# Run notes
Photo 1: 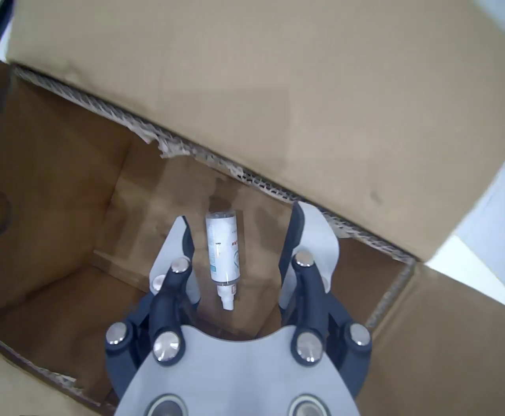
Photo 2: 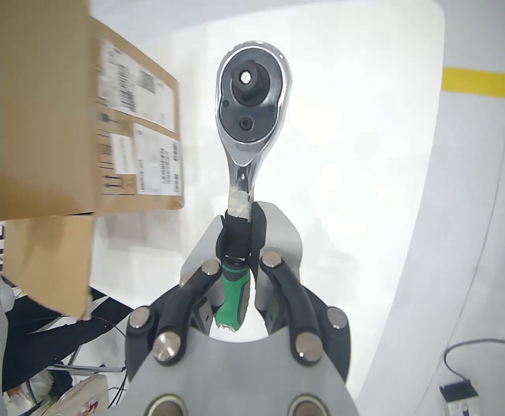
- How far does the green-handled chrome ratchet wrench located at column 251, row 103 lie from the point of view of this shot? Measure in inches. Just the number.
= 3.4
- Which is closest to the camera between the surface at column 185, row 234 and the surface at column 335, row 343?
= surface at column 335, row 343
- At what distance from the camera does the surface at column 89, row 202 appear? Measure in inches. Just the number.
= 8.4
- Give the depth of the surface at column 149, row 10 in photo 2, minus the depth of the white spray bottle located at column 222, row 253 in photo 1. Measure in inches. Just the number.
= 4.8
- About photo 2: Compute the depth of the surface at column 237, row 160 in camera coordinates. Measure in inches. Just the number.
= 3.8
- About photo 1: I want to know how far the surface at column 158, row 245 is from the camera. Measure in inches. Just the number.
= 11.0
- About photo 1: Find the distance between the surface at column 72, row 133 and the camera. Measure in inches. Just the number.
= 6.4
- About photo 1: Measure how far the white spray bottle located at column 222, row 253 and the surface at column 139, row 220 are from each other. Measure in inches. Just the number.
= 5.4
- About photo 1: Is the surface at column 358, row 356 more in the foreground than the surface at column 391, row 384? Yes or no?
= Yes
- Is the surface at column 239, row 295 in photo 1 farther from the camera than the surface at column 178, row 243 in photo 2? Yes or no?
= No
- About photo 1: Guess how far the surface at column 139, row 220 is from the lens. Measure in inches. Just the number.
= 10.8
